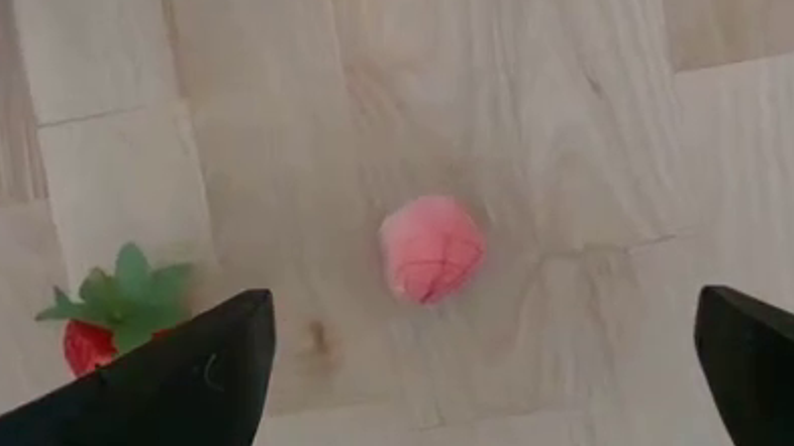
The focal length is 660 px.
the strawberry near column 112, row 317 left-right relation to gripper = left
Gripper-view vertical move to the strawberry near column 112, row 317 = down
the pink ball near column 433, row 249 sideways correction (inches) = 0.3 left
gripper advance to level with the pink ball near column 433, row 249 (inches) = 2.2
